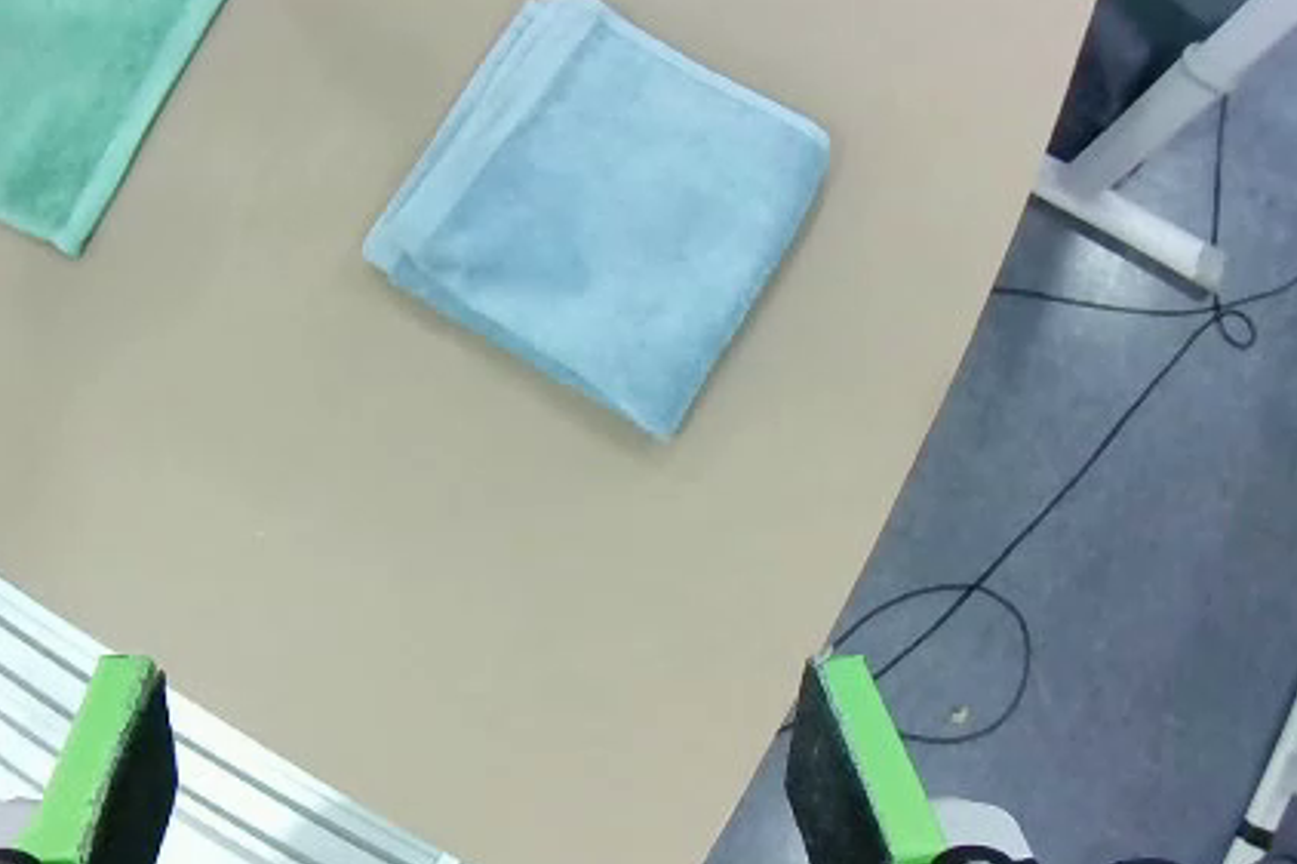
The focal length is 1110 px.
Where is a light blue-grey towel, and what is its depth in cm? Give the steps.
Pixel: (603, 198)
Endpoints: (451, 116), (757, 292)
Size in pixels = sqrt((757 - 451)**2 + (292 - 116)**2) = 353 px
Physical size ~ 17.9 cm
Distance from the camera = focal length * physical size / size in pixels = 1110 * 17.9 / 353 = 56.3 cm
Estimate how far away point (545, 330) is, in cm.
52.8
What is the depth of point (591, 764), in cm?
51.4
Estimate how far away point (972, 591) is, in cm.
133.8
